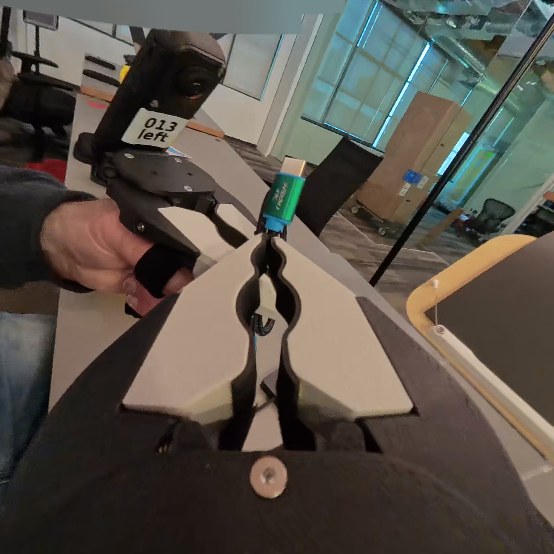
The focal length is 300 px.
> Compute the depth of the point at [261, 284] in camera coordinates. Use metres.
~0.166m
> camera to the point at [433, 100] distance pls
Use metres.
~3.452m
> What's farther from the viewpoint: the point at [64, 76] or the point at [13, 493]?
The point at [64, 76]
> What's the as-the-crow-flies distance from the point at [433, 100] to the point at [64, 76] (metres)?
~4.460m
> Say whether the point at [324, 171] is located less than 0.82m from the camera that shot this.
No
> Tell me the distance between the point at [398, 439] and the point at [13, 493]. Use metres.
~0.068m
> What distance separates the point at [323, 370] from the camera (metres)?
~0.073m
> Depth estimate for the point at [398, 439], please. Use metres.
~0.061m
